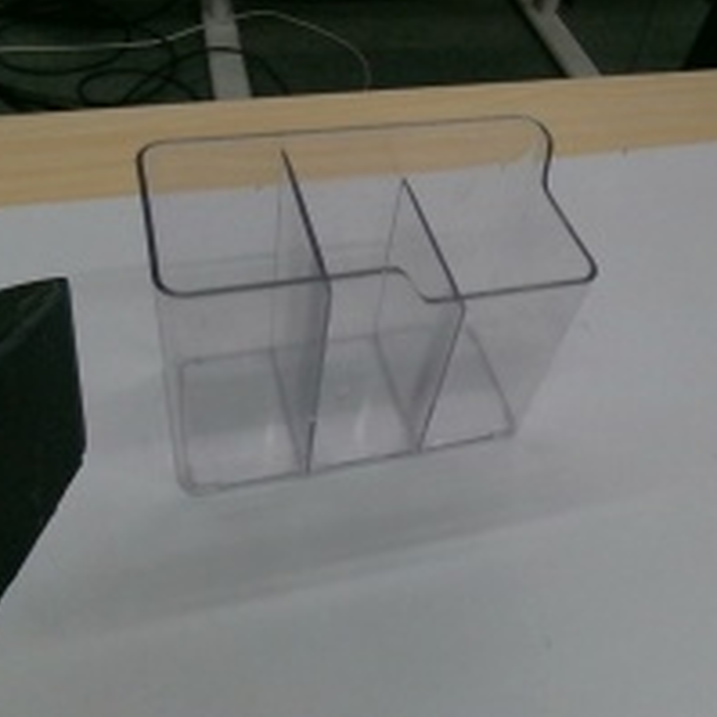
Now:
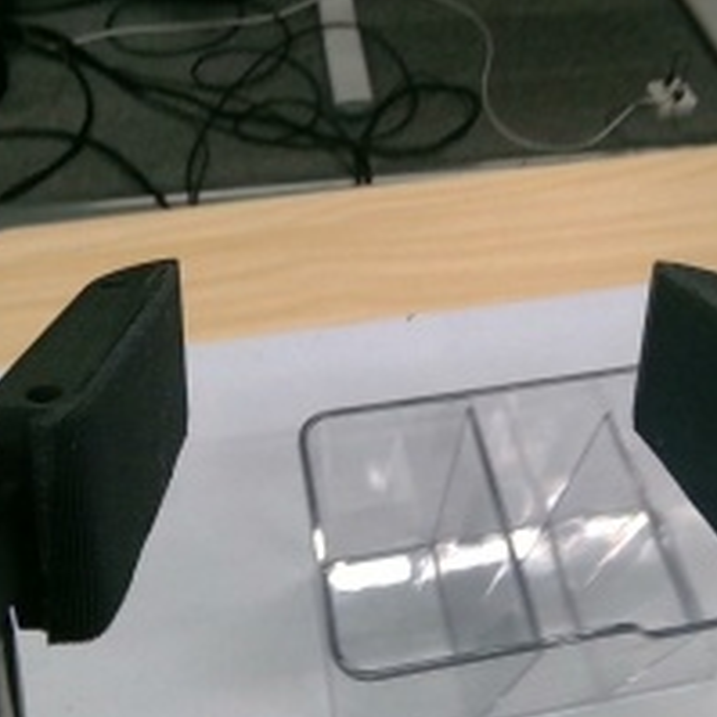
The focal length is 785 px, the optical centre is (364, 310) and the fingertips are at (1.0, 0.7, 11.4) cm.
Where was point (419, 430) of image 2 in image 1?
[243, 169]
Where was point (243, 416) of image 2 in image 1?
[104, 254]
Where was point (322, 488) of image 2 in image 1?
[156, 210]
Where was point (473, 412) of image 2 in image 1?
[287, 155]
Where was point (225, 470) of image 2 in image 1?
[87, 295]
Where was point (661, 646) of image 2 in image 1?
[435, 321]
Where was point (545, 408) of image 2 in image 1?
[351, 161]
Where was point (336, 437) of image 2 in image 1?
[168, 161]
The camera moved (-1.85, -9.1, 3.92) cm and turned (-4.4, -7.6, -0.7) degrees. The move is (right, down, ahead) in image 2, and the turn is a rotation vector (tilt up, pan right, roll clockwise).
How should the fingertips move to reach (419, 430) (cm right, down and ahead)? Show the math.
In image 1: (243, 169)
Lens distortion: small
Without the rotation = (243, 169) rotated by (4.4, 7.6, 0.7) degrees = (349, 107)
Disparity in y = 107 - 430 = -323 px
Pixels from centre = 107 - 310 = -203 px
Depth = (focal length * move down - pixels from centre * move ahead) / disparity = (785 * (-9.1) - (-203) * 3.92) / (-323) = (-7143.5 - (-795.76)) / (-323) = -6347.74 / (-323) = 19.7 cm
Right of the camera = (x - centre x) * depth / focal length = (419 - 364) * 19.7 / 785 = 1.4 cm
Down from the camera = (y - centre y) * depth / focal length = (430 - 310) * 19.7 / 785 = 3.0 cm
From the fingertips = (right, down, depth) - fingertips = (1.4, 3.0, 19.7) - (1.0, 0.7, 11.4) = (0.4, 2.3, 8.3) cm
Is that point where the fingertips would close? no
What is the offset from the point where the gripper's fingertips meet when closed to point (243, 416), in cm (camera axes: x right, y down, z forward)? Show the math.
In image 1: (104, 254)
Lens distortion: small
Without the rotation = (104, 254) rotated by (4.4, 7.6, 0.7) degrees = (215, 193)
Disparity in y = 193 - 416 = -223 px
Pixels from centre = 193 - 310 = -117 px
Depth = (focal length * move down - pixels from centre * move ahead) / disparity = (785 * (-9.1) - (-117) * 3.92) / (-223) = (-7143.5 - (-458.64)) / (-223) = -6684.86 / (-223) = 30.0 cm
Right of the camera = (x - centre x) * depth / focal length = (243 - 364) * 30.0 / 785 = -4.6 cm
Down from the camera = (y - centre y) * depth / focal length = (416 - 310) * 30.0 / 785 = 4.1 cm
From the fingertips = (right, down, depth) - fingertips = (-4.6, 4.1, 30.0) - (1.0, 0.7, 11.4) = (-5.6, 3.4, 18.6) cm
Is that point where the fingertips would close? no
